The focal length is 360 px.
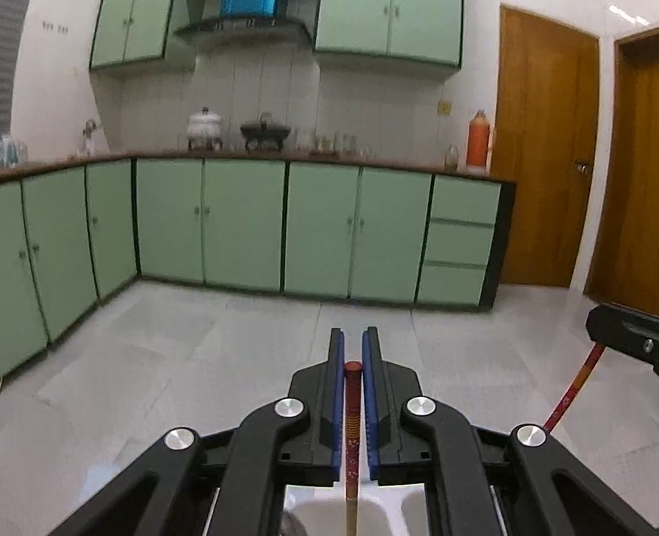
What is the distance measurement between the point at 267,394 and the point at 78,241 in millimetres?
1137

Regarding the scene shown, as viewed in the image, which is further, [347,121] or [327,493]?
[347,121]

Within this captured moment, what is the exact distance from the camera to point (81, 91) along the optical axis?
168.2cm

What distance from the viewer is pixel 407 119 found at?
2080mm

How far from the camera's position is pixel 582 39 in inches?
67.66

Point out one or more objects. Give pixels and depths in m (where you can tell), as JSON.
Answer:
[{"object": "red-topped chopstick", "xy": [352, 437]}, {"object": "metal spoon", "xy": [295, 535], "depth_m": 0.186}]

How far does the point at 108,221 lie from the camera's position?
63.87 inches

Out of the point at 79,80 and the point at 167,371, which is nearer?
the point at 167,371

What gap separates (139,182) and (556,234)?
2.856 meters

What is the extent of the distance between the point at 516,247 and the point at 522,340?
929 mm

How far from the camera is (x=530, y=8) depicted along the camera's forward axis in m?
1.705

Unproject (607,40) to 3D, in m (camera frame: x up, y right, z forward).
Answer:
(1.707, 2.097, 1.642)

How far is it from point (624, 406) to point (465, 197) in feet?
4.288

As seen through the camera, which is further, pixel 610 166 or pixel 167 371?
pixel 610 166

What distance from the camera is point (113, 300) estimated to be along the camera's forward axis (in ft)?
5.708

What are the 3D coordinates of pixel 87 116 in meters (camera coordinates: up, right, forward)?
(0.970, -1.647, 1.815)

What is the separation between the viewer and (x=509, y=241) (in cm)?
230.1

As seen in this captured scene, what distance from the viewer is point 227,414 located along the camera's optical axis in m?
1.106
